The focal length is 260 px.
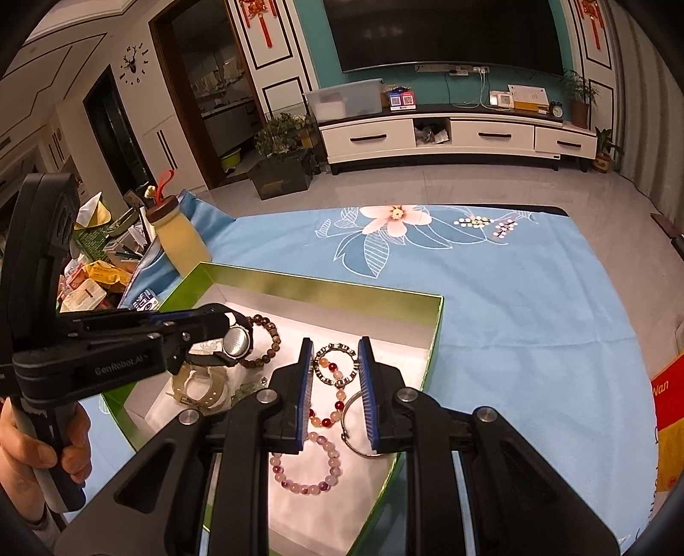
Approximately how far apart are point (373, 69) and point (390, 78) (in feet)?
0.44

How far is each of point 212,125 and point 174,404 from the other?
10.460ft

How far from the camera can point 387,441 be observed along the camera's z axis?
2.57 inches

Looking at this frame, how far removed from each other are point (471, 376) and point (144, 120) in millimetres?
3258

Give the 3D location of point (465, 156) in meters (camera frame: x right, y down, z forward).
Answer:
(0.841, -0.803, 1.461)

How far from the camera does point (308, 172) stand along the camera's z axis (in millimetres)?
1694

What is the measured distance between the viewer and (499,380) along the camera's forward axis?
0.18m

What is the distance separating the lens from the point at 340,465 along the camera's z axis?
16.3cm

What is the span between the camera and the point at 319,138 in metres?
1.75

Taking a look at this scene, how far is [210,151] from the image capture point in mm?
2307

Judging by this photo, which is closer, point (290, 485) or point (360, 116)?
point (290, 485)

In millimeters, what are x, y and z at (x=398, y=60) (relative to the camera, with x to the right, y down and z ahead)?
(402, -1452, 1278)

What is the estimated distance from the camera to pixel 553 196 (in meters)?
1.08

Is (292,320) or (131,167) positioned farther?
(131,167)

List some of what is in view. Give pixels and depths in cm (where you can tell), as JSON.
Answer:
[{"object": "black-and-white bracelet", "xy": [336, 364]}, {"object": "black watch", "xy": [237, 342], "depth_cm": 21.6}, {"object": "white floor", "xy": [384, 187], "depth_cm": 147.4}, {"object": "brown lid", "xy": [163, 208], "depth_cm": 33.4}, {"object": "silver bangle", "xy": [355, 428]}, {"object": "dark bead bracelet", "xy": [267, 342]}]

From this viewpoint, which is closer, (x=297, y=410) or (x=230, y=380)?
(x=297, y=410)

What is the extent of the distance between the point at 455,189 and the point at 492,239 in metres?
1.18

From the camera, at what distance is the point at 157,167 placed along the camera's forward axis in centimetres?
229.4
